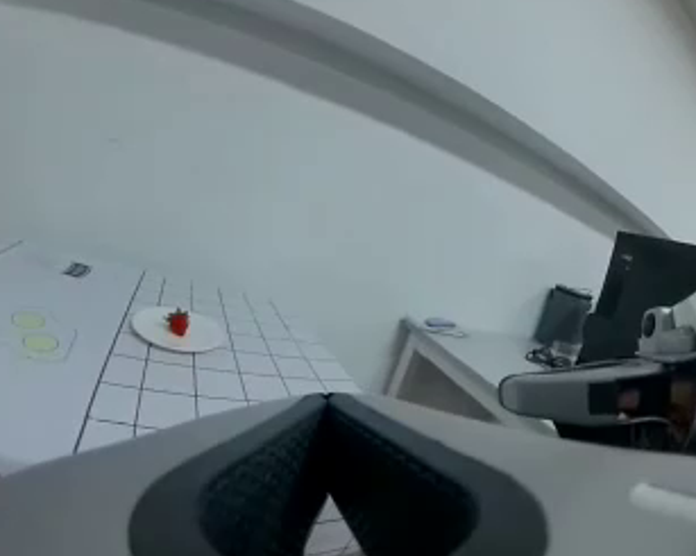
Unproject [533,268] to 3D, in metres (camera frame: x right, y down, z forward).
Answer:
(0.794, -0.026, 1.371)

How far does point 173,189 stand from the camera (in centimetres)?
80.3

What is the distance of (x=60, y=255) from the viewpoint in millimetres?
627

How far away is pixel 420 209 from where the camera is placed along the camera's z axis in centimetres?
108.4

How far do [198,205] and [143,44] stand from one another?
45.2 cm

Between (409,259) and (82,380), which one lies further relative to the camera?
(409,259)

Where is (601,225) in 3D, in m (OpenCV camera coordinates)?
(1.292, -0.234, 1.508)

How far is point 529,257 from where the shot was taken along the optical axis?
1341 millimetres

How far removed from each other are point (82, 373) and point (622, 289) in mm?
1262

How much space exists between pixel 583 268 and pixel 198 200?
1.718m

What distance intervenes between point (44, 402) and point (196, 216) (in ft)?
2.136

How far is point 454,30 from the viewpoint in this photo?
2.633 feet

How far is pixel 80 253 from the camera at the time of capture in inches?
29.80

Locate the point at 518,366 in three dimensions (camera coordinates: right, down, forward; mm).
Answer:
(521, 280, 997)

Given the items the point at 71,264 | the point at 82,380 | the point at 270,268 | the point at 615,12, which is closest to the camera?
the point at 82,380

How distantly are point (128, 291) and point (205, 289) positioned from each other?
0.201m

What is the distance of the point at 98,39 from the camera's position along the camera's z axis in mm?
618

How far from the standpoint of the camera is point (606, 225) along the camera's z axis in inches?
60.07

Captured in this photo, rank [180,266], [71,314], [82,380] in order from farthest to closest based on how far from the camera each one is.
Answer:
[180,266] → [71,314] → [82,380]

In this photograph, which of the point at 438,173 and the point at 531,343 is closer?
the point at 438,173

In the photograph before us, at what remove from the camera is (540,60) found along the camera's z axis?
94.3cm

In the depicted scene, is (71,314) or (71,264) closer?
(71,314)

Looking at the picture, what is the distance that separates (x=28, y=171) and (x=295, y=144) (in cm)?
72.8
